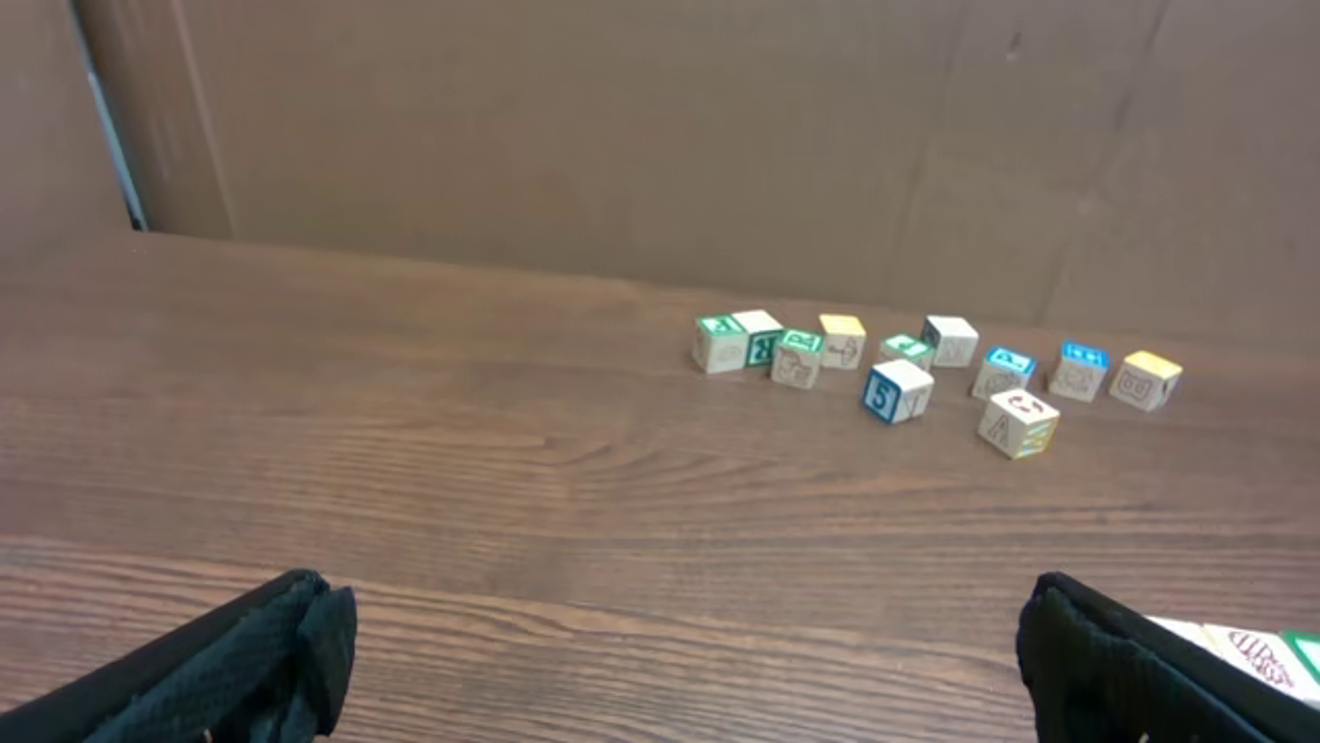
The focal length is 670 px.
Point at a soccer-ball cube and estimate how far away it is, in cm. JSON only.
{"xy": [1083, 362], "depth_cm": 48.4}
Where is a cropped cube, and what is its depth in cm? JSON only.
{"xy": [896, 395], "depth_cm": 43.8}
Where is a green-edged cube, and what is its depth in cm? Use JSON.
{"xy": [799, 349], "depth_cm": 46.6}
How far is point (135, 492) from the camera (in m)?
0.34
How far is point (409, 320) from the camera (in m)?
0.52
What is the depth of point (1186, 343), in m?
0.61
